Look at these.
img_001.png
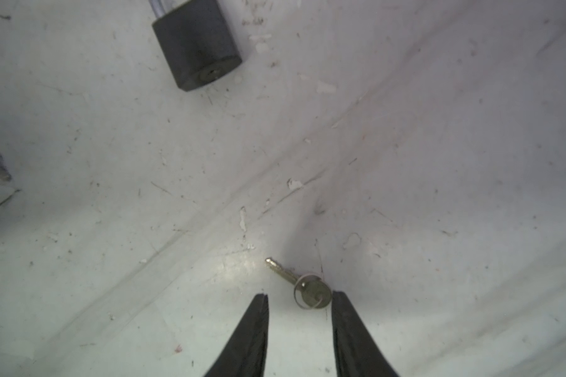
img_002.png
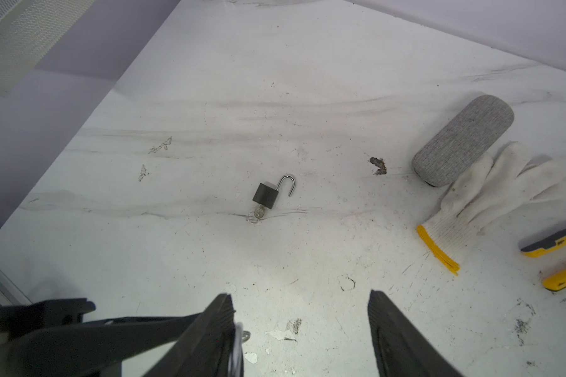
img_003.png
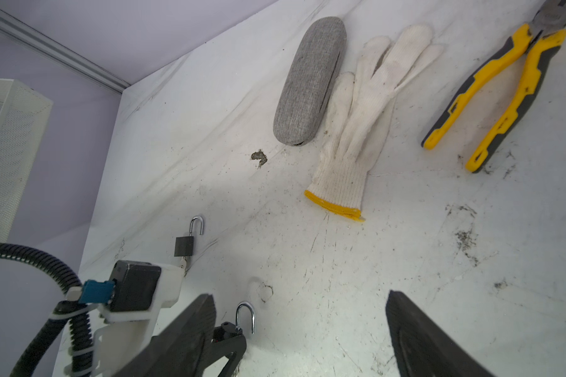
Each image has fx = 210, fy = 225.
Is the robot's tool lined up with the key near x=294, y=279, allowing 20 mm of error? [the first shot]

Yes

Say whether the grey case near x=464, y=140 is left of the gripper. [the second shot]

No

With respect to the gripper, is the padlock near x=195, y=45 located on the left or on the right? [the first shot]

From what I can see, left.

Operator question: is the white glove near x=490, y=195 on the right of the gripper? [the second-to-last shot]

Yes

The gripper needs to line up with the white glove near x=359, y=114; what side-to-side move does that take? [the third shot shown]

Approximately 68 mm right.

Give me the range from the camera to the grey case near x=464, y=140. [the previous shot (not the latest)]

Somewhere near 289 mm.

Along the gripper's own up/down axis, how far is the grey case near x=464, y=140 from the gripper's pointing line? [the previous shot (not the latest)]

That's 5 mm up, gripper frame.

